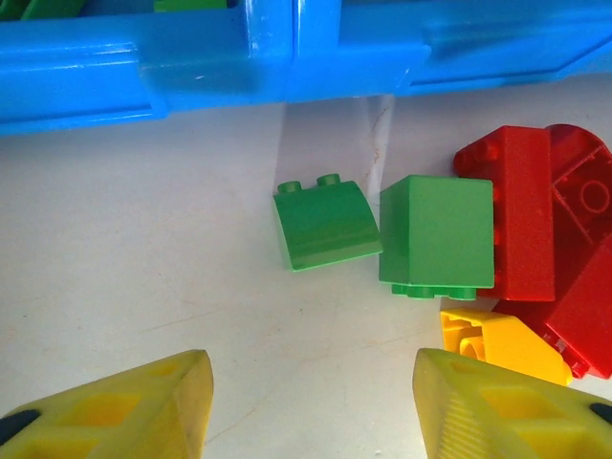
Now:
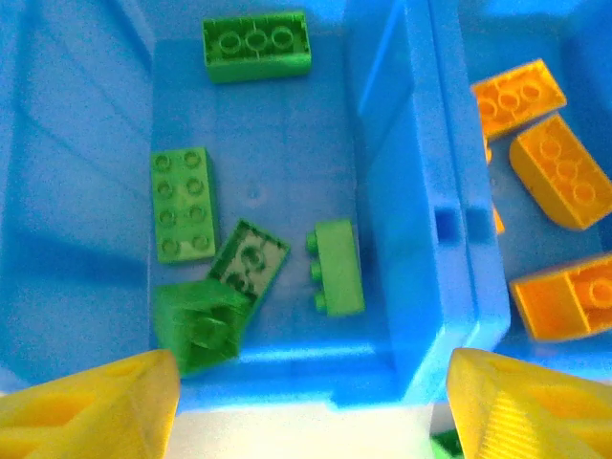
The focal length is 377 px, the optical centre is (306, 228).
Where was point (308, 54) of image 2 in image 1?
out of view
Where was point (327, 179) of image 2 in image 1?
out of view
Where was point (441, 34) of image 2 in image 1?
out of view
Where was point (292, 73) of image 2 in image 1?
out of view
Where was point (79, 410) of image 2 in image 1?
on the gripper
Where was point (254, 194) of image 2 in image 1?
out of view
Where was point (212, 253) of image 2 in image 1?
out of view
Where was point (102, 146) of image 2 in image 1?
out of view
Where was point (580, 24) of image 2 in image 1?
out of view
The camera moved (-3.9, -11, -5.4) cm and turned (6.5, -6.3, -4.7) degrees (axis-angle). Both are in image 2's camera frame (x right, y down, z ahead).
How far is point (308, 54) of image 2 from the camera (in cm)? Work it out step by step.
Same point in image 1: out of view, so can't triangulate
Depth ~ 22.5 cm
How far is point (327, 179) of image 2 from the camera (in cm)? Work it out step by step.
Same point in image 1: out of view, so can't triangulate
Depth ~ 23.2 cm
